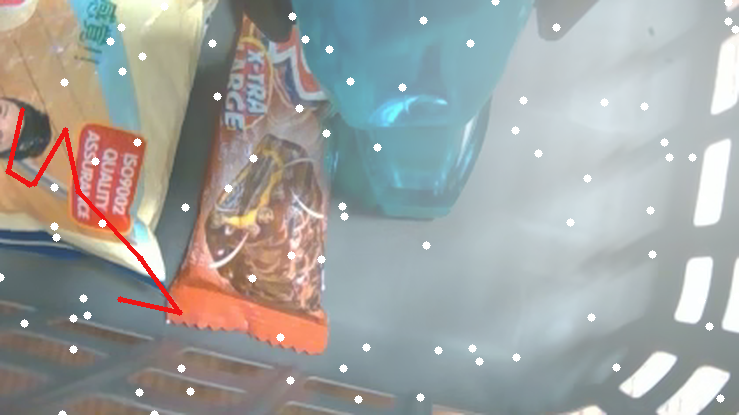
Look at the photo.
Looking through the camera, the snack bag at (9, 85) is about 6.5 in away.
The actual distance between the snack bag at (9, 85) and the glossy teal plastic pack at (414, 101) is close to 5.2 in.
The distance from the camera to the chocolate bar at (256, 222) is 6.7 in.
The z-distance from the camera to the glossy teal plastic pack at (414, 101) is 3.4 in.
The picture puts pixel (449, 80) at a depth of 3.3 in.
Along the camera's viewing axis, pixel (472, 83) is 3.3 in out.
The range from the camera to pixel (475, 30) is 3.0 in.
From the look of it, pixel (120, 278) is 7.2 in from the camera.
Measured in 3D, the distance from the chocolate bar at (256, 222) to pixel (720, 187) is 5.3 in.
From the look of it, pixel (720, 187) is 6.1 in from the camera.
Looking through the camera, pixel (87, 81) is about 6.4 in away.
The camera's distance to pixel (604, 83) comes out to 7.4 in.
